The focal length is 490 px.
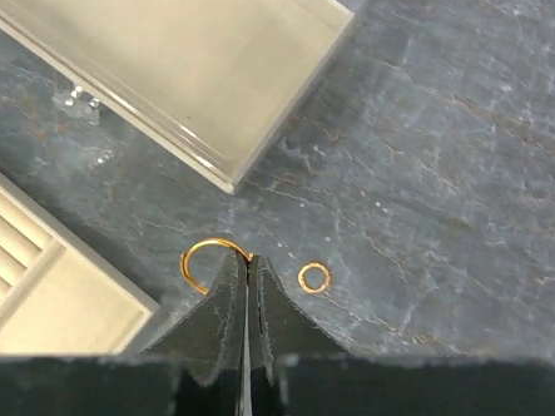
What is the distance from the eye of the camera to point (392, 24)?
14.45 inches

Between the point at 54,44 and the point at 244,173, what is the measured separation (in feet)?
0.48

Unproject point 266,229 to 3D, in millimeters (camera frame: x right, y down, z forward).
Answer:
(-9, 16, 356)

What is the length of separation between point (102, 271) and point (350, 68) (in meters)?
0.23

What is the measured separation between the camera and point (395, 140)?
36.5 cm

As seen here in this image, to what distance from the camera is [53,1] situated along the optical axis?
0.31 m

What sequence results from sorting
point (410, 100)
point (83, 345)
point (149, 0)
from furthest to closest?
1. point (410, 100)
2. point (83, 345)
3. point (149, 0)

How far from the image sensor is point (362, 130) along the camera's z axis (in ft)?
1.19

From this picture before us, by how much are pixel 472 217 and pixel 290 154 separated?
143mm

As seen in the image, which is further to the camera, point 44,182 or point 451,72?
point 451,72

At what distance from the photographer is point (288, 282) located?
0.36 meters

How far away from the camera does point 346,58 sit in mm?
364

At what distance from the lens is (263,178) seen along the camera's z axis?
1.171 ft

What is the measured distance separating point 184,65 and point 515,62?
0.812 feet

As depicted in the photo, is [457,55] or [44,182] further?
[457,55]

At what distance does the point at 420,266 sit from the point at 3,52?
34.4 centimetres

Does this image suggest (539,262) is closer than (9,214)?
No

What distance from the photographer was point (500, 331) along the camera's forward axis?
367 millimetres

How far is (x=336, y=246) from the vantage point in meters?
0.36

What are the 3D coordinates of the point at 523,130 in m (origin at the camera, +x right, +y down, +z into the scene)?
(0.184, -0.058, 0.372)

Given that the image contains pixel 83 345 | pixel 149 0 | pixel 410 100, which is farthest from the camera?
pixel 410 100

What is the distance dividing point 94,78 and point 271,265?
6.83 inches

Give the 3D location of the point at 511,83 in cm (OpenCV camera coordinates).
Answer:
(17.6, -9.4, 37.2)
